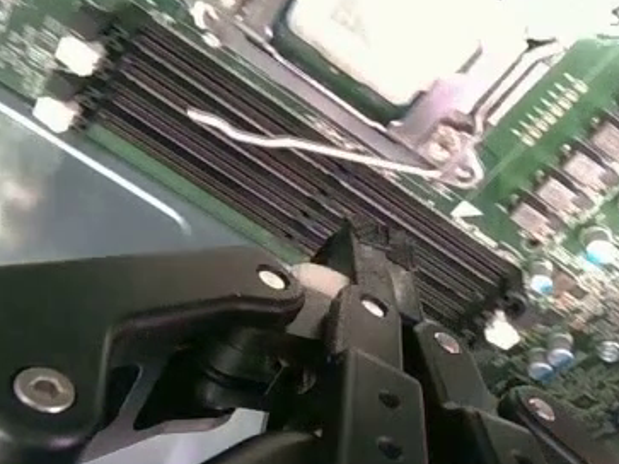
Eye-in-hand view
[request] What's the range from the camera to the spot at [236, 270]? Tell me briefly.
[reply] About 10.7 cm from the camera.
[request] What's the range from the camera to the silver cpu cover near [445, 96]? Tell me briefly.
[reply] About 18.0 cm from the camera.
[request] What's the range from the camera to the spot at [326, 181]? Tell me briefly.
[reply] About 20.7 cm from the camera.
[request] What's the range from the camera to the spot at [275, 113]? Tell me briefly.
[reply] About 19.8 cm from the camera.
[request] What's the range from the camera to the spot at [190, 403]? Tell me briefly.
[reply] About 10.5 cm from the camera.
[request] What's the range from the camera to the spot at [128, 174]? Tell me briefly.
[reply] About 21.6 cm from the camera.
